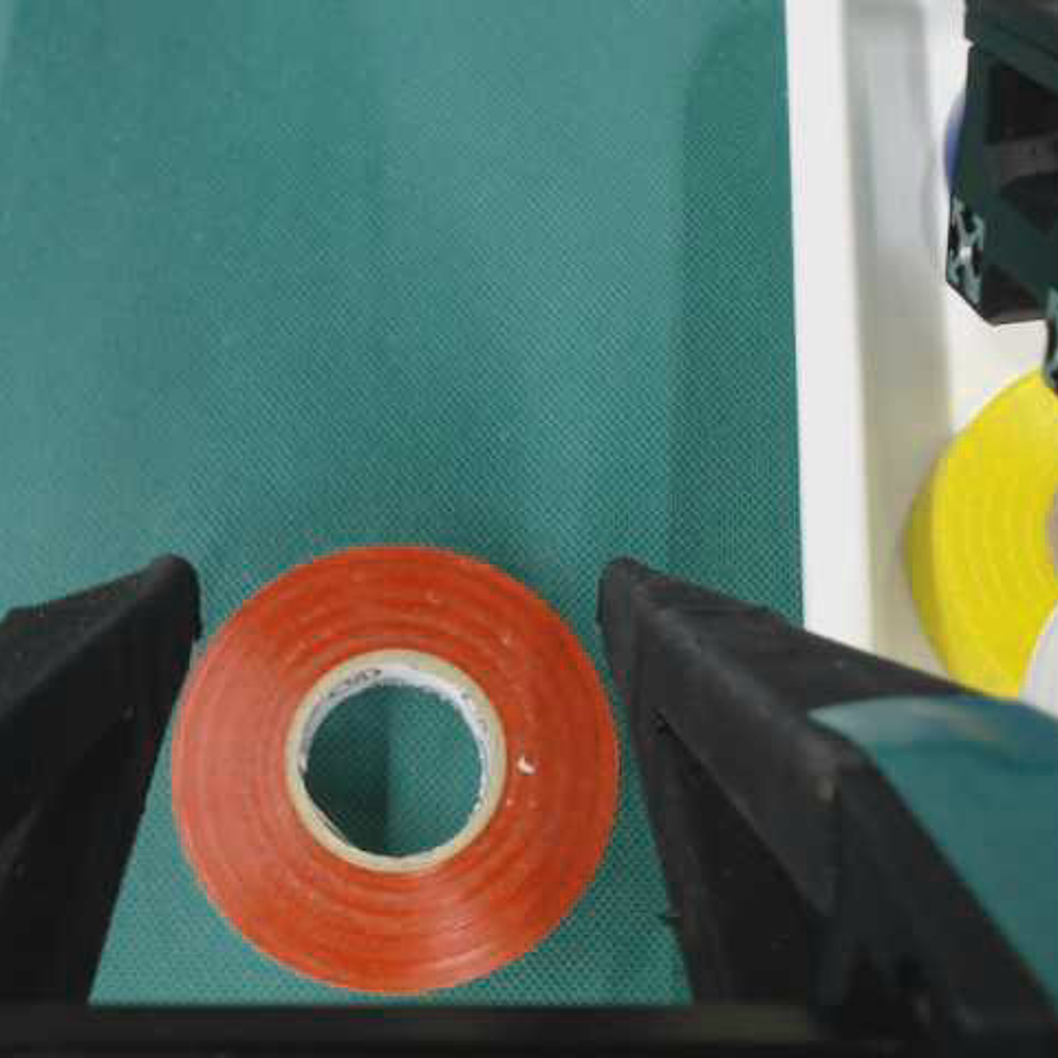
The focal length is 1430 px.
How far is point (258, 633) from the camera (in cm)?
24.3
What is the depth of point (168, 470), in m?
0.269
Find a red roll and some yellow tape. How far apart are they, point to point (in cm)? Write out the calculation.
Red roll: at (433, 618), depth ≈ 24.5 cm
Yellow tape: at (986, 583), depth ≈ 24.6 cm
Offset across the image ≈ 9.5 cm
Depth offset = 24.6 - 24.5 = 0.1 cm
Straight-line distance = √(offset across the image² + depth offset²) = √(9.5² + 0.1²) = 9.5 cm
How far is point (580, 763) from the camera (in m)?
0.238
